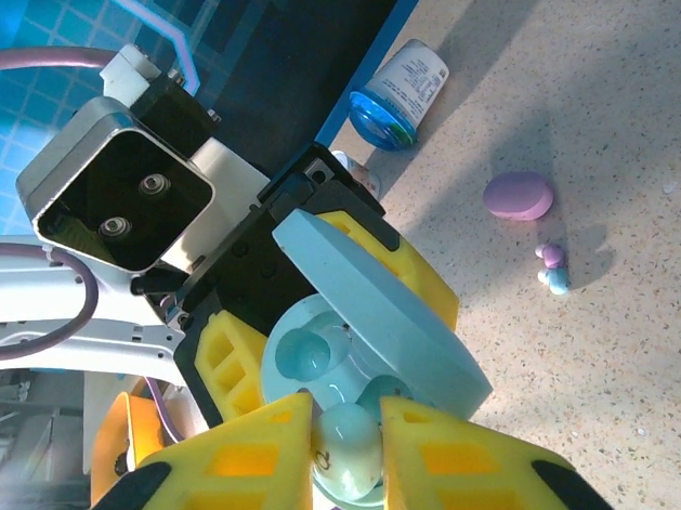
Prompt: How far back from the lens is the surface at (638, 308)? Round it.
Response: Approx. 0.30 m

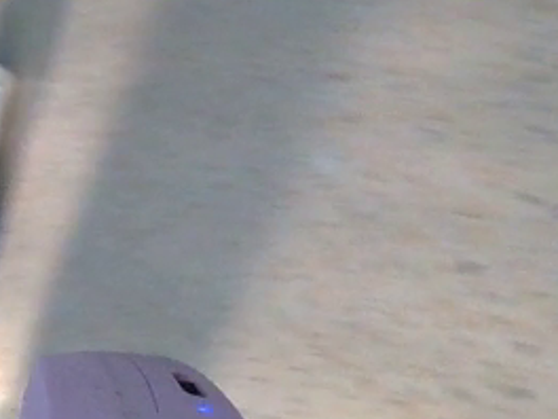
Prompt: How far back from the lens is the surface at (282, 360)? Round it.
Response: Approx. 0.30 m

